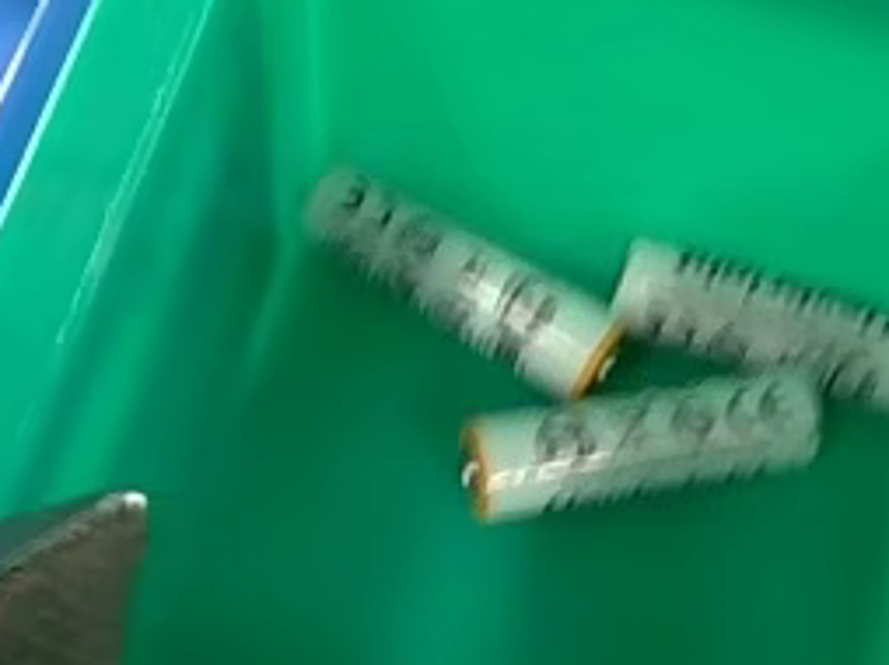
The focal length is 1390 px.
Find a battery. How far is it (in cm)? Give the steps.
Position in the image: (512, 313)
Opposite edges: (312, 197), (607, 365)
Apparent size = sqrt((607 - 312)**2 + (365 - 197)**2) = 339 px
Actual size ~ 5.1 cm
Depth = focal length * actual size / apparent size = 1390 * 5.1 / 339 = 20.9 cm
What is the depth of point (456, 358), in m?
0.21
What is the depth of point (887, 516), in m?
0.20
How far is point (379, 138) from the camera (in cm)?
20.6
